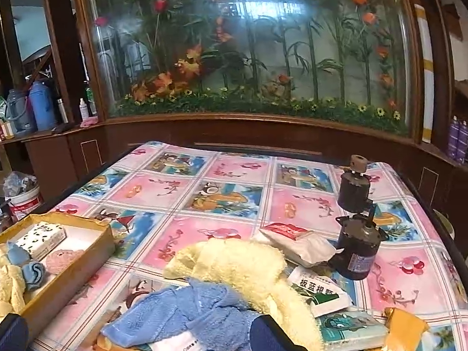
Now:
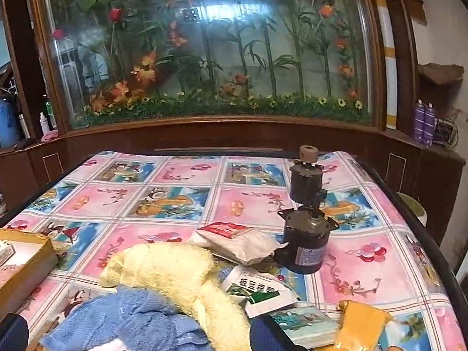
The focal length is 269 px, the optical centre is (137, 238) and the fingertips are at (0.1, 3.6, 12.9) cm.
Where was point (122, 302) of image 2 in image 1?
[201, 296]
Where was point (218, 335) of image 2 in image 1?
[291, 332]
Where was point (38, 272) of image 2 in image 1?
[95, 259]
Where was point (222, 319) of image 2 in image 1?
[296, 317]
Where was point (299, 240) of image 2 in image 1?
[354, 248]
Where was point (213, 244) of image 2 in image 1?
[277, 244]
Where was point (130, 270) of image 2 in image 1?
[204, 264]
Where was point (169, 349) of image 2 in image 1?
[241, 344]
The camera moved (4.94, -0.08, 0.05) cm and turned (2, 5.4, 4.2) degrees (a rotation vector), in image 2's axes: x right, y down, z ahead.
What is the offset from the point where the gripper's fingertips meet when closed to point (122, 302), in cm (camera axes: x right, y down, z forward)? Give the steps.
Match in image 1: (201, 296)
Lens distortion: small
Without the rotation = (201, 296) rotated by (-2, -5.4, -4.2) degrees = (179, 301)
Shift in x = 179 − 122 = 57 px
Pixels from centre = 179 − 137 = 42 px
Depth = (focal length × move right − pixels from centre × move ahead) ÷ shift = (269 × 4.94 − 42 × 0.05) ÷ 57 = (1328.86 − 2.1) ÷ 57 = 1326.76 ÷ 57 = 23.3 cm
Right of the camera ≈ -1.3 cm
Down from the camera ≈ 5.7 cm
Offset = (right, down, depth) − fingertips = (-1.3, 5.7, 23.3) − (0.1, 3.6, 12.9) = (-1.4, 2.1, 10.4) cm
Between the fingers? no
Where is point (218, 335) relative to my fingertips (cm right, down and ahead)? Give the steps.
Match in image 1: (291, 332)
Lens distortion: too large to triangulate
Depth by eye ≈ 18.3 cm
Right of the camera ≈ 6.0 cm
Down from the camera ≈ 7.2 cm
Offset = (right, down, depth) − fingertips = (6.0, 7.2, 18.3) − (0.1, 3.6, 12.9) = (5.9, 3.6, 5.4) cm
Between the fingers? no
